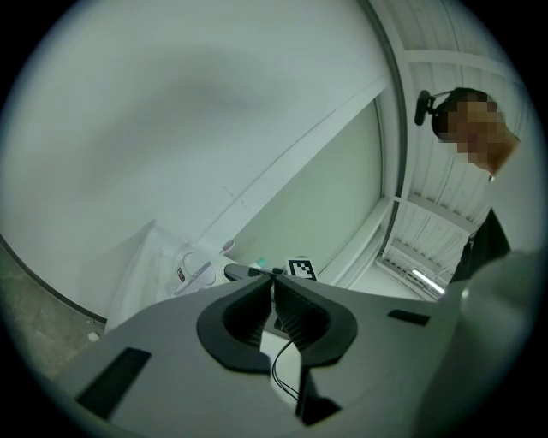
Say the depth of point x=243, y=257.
Around 73.3 centimeters.
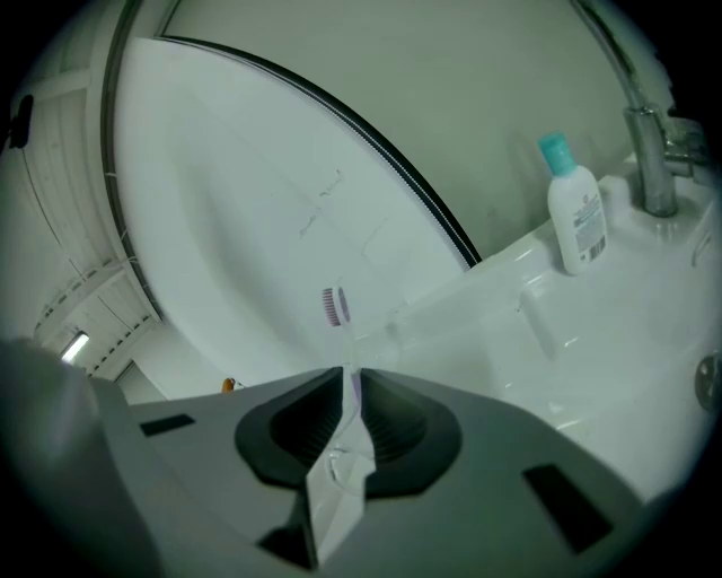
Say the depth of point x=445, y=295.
Around 20.0 centimeters.
